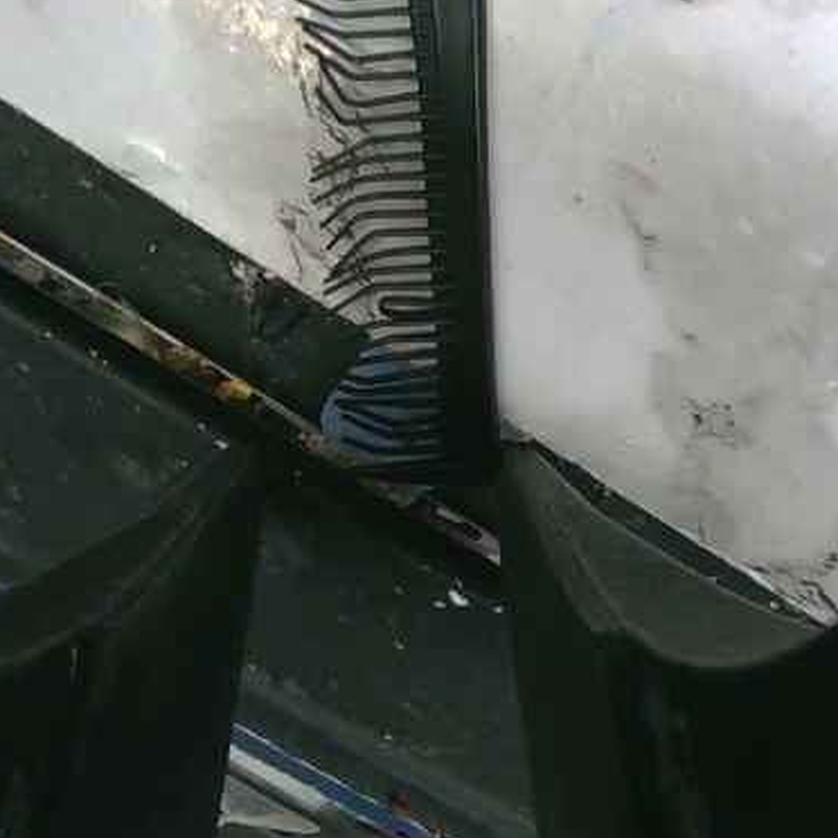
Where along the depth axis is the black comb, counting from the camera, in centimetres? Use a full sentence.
The z-distance from the camera to the black comb is 12.2 cm.
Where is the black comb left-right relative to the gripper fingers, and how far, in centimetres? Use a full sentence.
The horizontal offset in the image from the tool tip to the black comb is 0.7 cm to the right.
